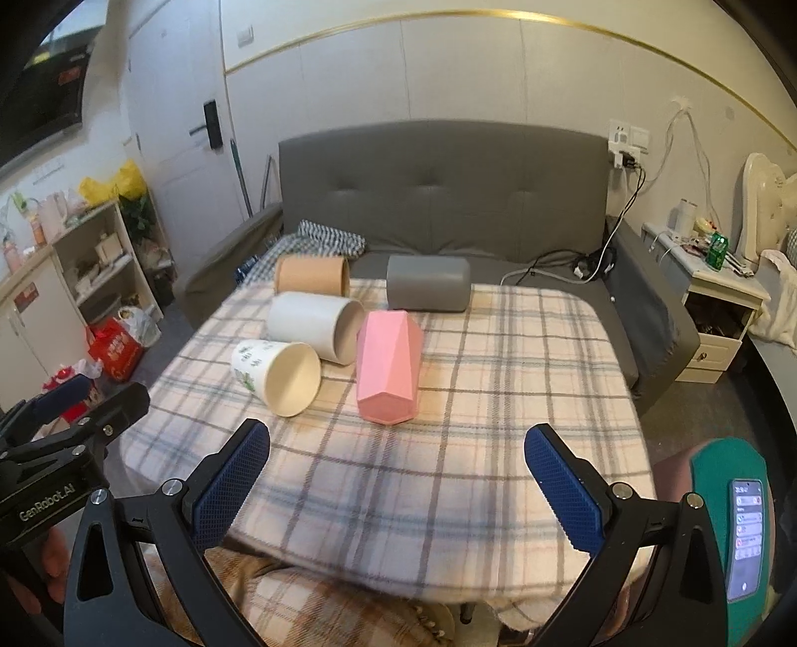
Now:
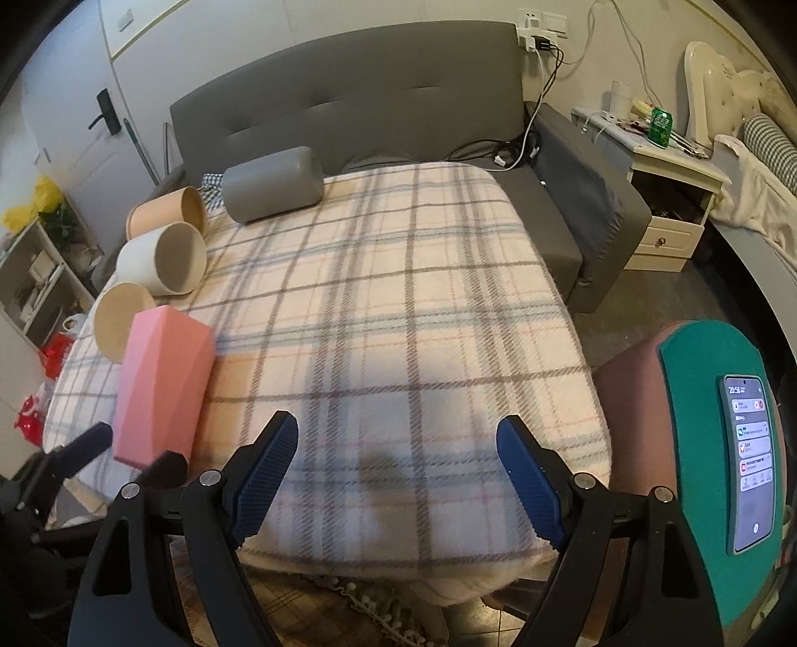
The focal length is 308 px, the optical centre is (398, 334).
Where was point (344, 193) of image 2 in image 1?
[485, 306]
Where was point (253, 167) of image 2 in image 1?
[420, 267]
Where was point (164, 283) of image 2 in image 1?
[335, 352]
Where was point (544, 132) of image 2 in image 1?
[620, 250]
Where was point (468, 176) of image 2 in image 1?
[580, 311]
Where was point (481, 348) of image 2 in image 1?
[594, 455]
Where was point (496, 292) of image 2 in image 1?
[603, 418]
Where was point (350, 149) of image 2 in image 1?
[447, 236]
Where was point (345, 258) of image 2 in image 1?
[500, 372]
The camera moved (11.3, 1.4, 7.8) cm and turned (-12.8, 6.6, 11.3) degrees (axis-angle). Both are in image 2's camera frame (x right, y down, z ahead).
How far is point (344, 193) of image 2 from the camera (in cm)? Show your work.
In image 1: (485, 306)
Lens distortion: too large to triangulate
Depth by eye: about 31.5 cm
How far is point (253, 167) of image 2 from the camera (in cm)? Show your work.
In image 1: (420, 267)
Lens distortion: too large to triangulate
Depth by eye: about 26.1 cm
